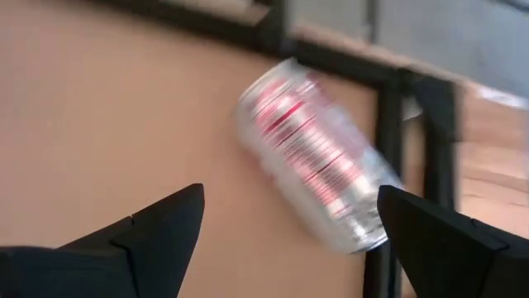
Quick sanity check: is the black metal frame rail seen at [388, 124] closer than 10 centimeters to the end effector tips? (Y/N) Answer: N
